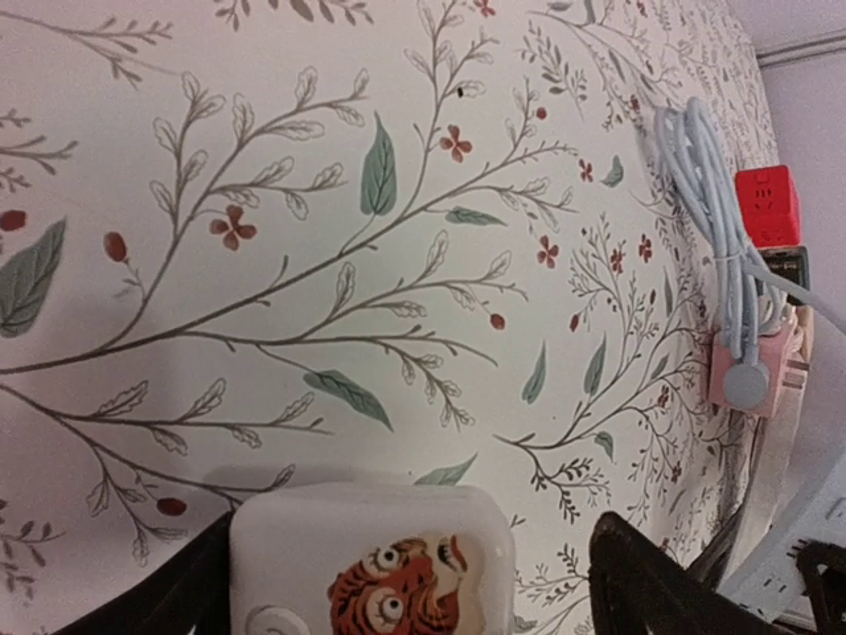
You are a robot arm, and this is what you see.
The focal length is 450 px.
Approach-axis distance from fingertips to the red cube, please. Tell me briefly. 11.2 in along the approach axis.
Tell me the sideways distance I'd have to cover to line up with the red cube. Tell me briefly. Best guess: 13.0 in right.
